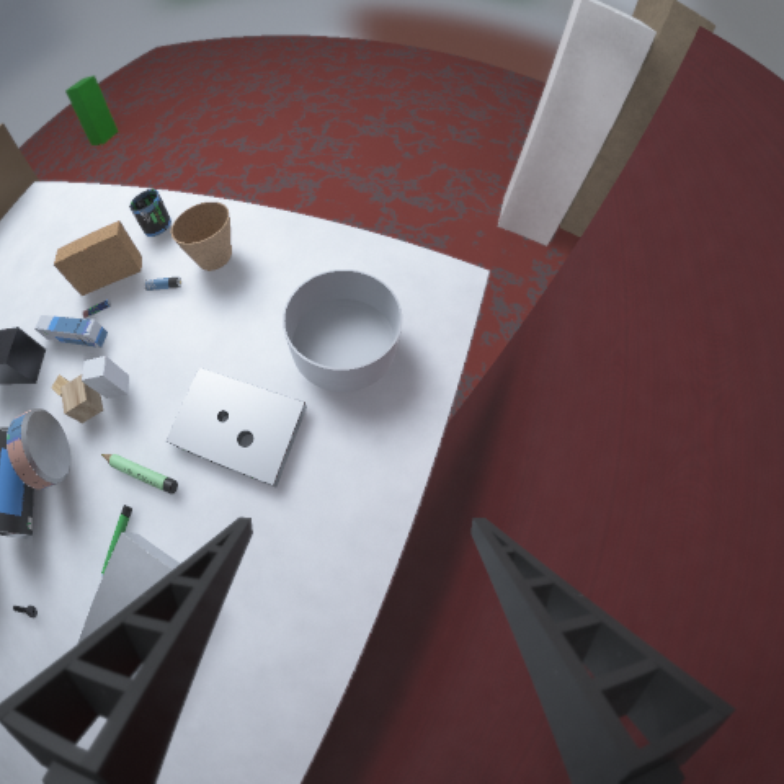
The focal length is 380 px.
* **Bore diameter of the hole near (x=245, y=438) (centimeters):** 1.7 centimeters
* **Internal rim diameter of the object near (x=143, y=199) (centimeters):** 4.4 centimeters
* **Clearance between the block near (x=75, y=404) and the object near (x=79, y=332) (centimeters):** 5.2 centimeters
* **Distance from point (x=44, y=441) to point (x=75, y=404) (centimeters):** 5.6 centimeters
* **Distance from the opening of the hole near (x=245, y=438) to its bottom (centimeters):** 1.4 centimeters
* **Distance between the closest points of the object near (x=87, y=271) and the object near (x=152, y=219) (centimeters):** 3.8 centimeters
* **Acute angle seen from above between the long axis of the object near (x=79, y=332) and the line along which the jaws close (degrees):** 9 deg
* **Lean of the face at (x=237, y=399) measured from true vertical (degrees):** 90 deg
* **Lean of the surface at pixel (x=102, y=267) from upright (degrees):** 0 deg
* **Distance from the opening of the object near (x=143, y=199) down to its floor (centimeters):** 5.3 centimeters
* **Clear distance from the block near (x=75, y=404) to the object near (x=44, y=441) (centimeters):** 1.9 centimeters
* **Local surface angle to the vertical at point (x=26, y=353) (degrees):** 0 deg
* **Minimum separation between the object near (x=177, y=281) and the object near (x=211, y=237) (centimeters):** 2.6 centimeters
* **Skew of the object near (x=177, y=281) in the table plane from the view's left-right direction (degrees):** 2 deg
